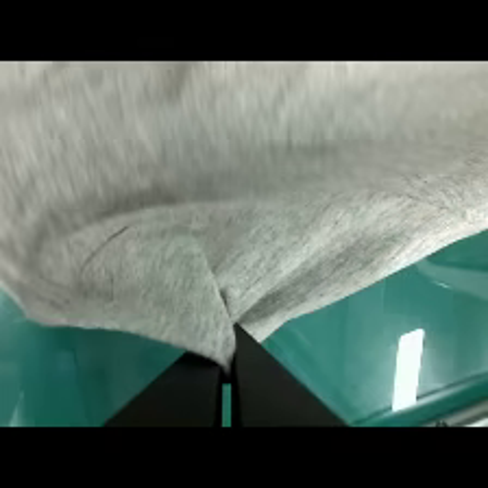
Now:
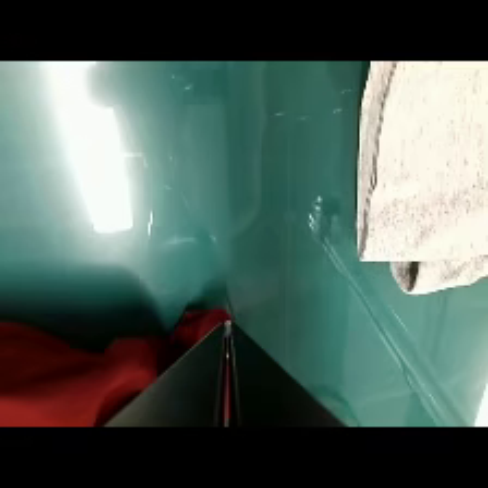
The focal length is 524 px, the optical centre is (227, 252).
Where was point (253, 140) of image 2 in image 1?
out of view
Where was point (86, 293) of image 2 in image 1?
out of view
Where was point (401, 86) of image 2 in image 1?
out of view
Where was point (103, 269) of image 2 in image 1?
out of view
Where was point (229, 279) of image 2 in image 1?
out of view
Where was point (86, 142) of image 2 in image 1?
out of view
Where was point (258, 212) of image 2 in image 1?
out of view
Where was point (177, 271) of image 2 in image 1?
out of view
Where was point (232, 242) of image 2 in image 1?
out of view
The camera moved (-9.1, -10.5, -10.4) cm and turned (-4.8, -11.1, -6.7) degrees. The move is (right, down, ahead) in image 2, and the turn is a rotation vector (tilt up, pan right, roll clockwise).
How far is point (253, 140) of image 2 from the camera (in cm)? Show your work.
In image 1: out of view, so can't triangulate
Depth by eye ≈ 29.4 cm
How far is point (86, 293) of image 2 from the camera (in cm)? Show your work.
In image 1: out of view, so can't triangulate
Depth by eye ≈ 32.2 cm
